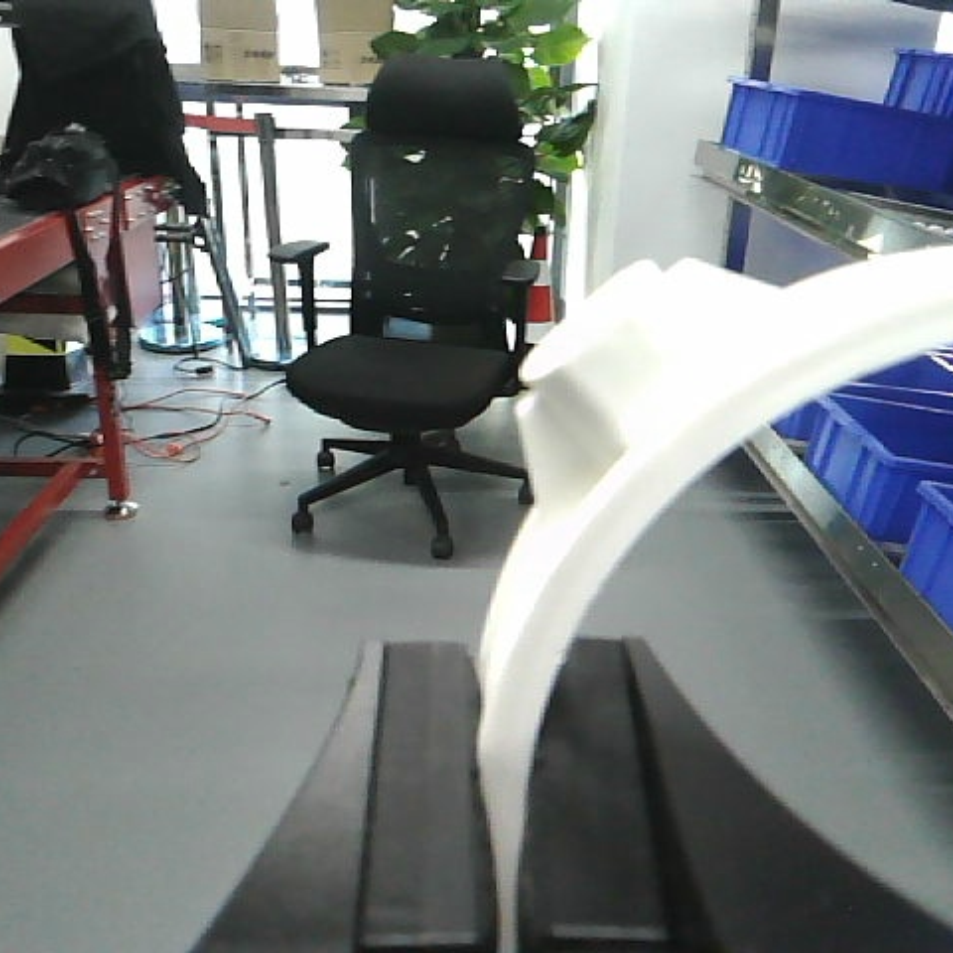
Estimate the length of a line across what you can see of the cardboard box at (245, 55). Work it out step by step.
Actual size ≈ 21.8 cm
Edges: (204, 53), (277, 57)
Size in the image = sqrt((277 - 204)^2 + (57 - 53)^2) = 73 px
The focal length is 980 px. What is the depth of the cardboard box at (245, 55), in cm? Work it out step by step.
Distance from the camera = focal length * actual size / size in the image = 980 * 21.8 / 73 = 292.7 cm
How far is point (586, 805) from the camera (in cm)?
8.4
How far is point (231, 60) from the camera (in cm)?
306.7
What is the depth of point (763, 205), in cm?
216.0
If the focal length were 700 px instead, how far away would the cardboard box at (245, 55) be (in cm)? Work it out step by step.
Distance from the camera = focal length * actual size / size in the image = 700 * 21.8 / 73 = 209.0 cm
